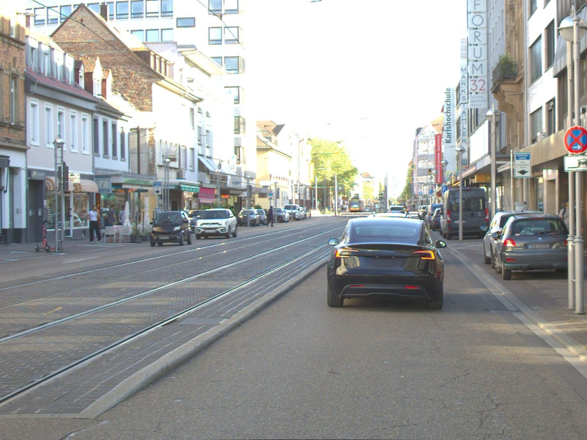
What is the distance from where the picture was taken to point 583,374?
1244cm

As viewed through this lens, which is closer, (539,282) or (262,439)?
(262,439)

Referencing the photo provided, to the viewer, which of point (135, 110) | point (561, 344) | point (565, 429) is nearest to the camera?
point (565, 429)

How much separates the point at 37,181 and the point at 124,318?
134 ft

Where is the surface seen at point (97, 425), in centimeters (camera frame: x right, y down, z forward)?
(-138, 144, 890)

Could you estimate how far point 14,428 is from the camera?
8802 mm

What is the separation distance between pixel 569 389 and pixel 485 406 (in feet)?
4.53

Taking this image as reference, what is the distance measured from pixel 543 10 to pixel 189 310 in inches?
1746

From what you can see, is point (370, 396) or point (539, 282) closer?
point (370, 396)

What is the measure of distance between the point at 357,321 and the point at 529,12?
48647 millimetres

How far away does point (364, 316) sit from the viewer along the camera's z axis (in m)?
18.9

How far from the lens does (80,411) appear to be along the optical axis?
940cm

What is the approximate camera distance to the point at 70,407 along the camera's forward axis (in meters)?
9.62

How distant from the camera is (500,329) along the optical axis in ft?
56.4

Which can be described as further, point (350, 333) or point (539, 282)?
point (539, 282)

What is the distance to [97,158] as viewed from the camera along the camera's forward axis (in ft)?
224

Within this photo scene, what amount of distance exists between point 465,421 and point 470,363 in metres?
3.66

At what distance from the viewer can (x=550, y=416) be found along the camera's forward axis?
9867mm

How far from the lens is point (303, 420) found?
9431mm

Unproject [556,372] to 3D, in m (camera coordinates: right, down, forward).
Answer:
(2.64, 1.52, 12.61)

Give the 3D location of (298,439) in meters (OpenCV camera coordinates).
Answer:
(0.03, 1.47, 8.50)

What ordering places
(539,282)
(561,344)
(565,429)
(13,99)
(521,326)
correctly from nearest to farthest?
(565,429)
(561,344)
(521,326)
(539,282)
(13,99)

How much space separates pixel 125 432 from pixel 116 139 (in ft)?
215
